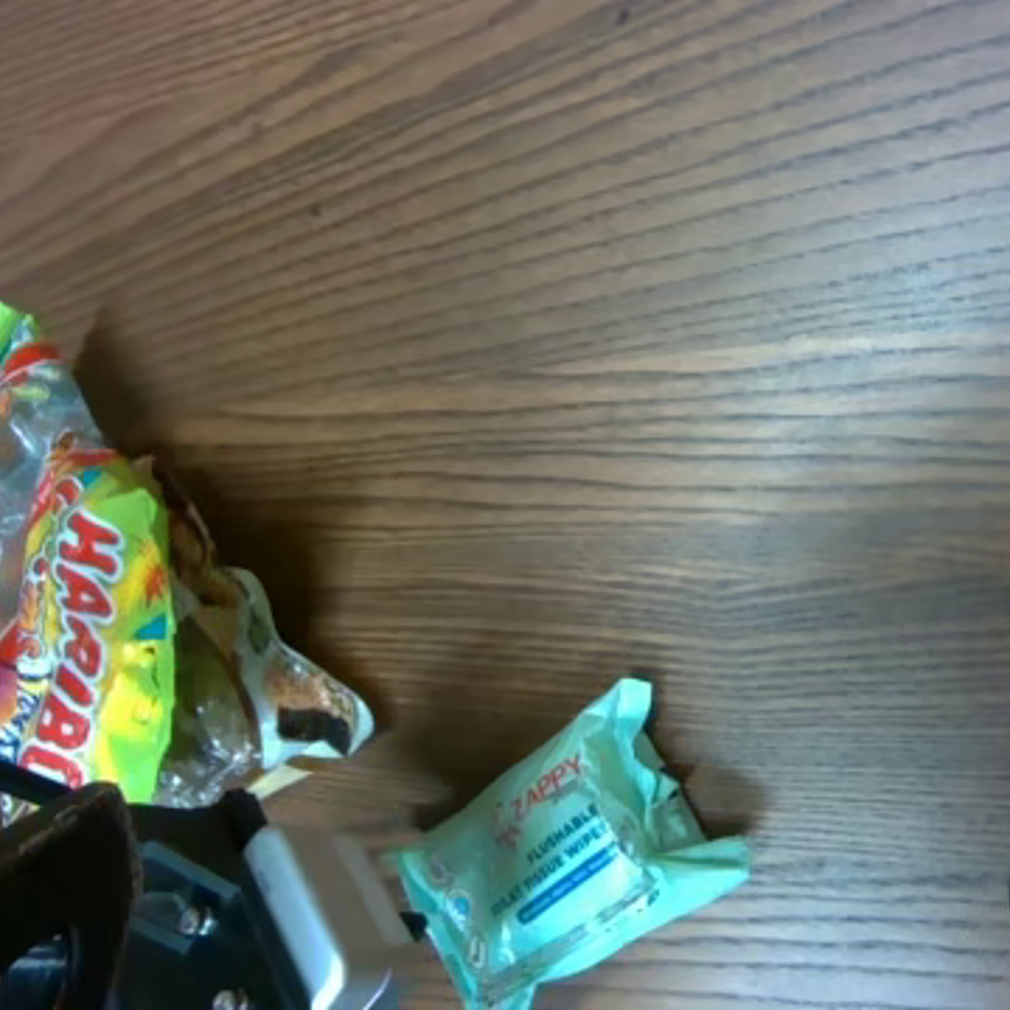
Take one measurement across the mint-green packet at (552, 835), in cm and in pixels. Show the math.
Real size ≈ 6.3 cm
Opposite edges: (511, 769), (620, 946)
Size in pixels = √((620 - 511)² + (946 - 769)²) = 208 px
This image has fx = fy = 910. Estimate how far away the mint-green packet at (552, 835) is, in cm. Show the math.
Depth = focal length × real size / size in pixels = 910 × 6.3 / 208 = 27.6 cm
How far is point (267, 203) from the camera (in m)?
0.34
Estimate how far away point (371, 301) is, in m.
0.33
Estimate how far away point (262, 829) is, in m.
0.20
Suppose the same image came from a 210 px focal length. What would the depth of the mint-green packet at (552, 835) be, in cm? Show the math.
Depth = focal length × real size / size in pixels = 210 × 6.3 / 208 = 6.4 cm
